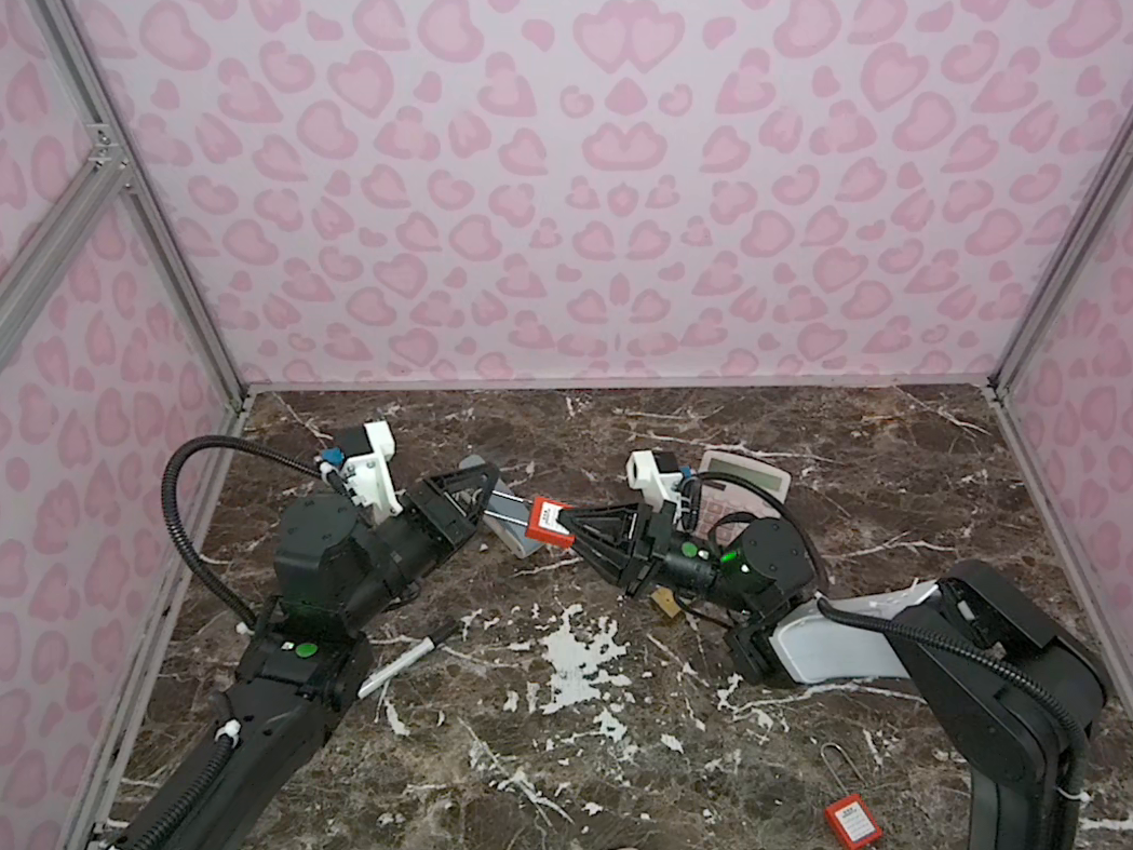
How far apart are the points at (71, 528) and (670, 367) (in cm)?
82.0
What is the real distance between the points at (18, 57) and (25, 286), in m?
0.245
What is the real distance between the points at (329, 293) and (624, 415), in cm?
45.6
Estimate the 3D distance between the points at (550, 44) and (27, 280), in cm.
59.0
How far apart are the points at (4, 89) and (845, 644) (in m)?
0.944
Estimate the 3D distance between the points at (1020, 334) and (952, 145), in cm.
34.5
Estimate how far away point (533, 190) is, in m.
1.024
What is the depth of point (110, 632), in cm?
97.2
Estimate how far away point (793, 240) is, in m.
1.083
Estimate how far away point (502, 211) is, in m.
1.043
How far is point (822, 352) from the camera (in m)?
1.232
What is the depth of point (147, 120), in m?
0.945
